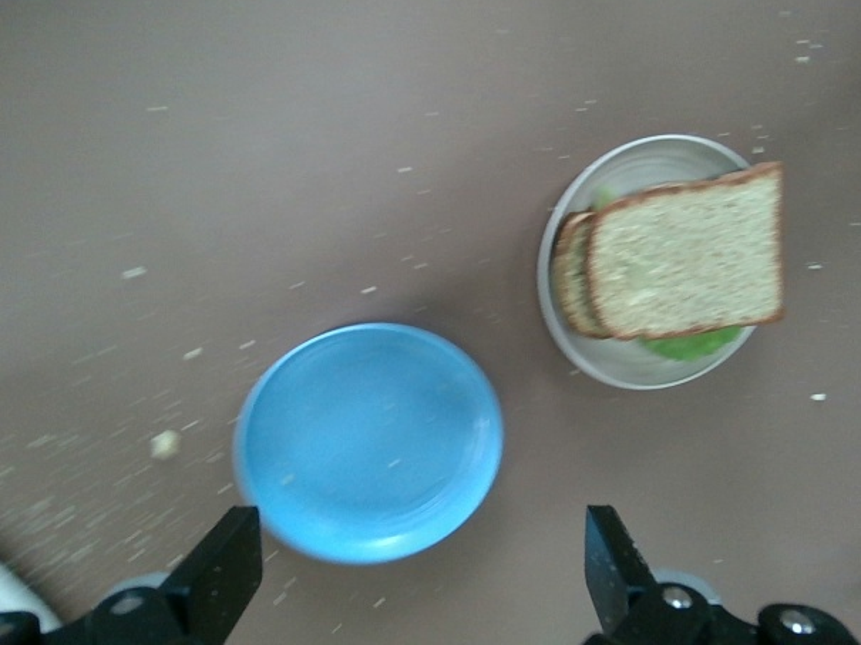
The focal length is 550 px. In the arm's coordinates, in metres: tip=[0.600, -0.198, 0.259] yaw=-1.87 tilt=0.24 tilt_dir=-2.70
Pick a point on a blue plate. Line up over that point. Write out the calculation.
Blue plate: at (367, 439)
Where the gripper would land: (389, 303)
Gap right in the image: about -0.024 m
Gap up in the image: about -0.107 m
Image right, in the arm's axes = (cos(yaw), sin(yaw)) = (cos(-1.87), sin(-1.87)) = (-0.295, -0.956)
Image up, in the arm's axes = (-sin(yaw), cos(yaw)) = (0.956, -0.295)
Move = gap right * image right + gap up * image up = -0.024 * (-0.295, -0.956) + (-0.107) * (0.956, -0.295) = (-0.095, 0.055) m
Goal = tip + move = (0.600, -0.198) + (-0.095, 0.055) = (0.505, -0.143) m
Distance to move = sqrt((-0.095)^2 + 0.055^2) = 0.110 m
Already lined up (within 0.02 m)? 0.110 >= 0.02, so no
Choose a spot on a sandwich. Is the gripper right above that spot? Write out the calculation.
Sandwich: at (683, 255)
Where the gripper would land: (389, 303)
Gap right in the image: about 0.201 m
Gap up in the image: about 0.036 m
Image right, in the arm's axes = (cos(yaw), sin(yaw)) = (cos(-1.87), sin(-1.87)) = (-0.295, -0.956)
Image up, in the arm's axes = (-sin(yaw), cos(yaw)) = (0.956, -0.295)
Move = gap right * image right + gap up * image up = 0.201 * (-0.295, -0.956) + 0.036 * (0.956, -0.295) = (-0.025, -0.203) m
Goal = tip + move = (0.600, -0.198) + (-0.025, -0.203) = (0.575, -0.401) m
Distance to move = sqrt((-0.025)^2 + (-0.203)^2) = 0.205 m
Lined up (within 0.02 m)? 0.205 >= 0.02, so no
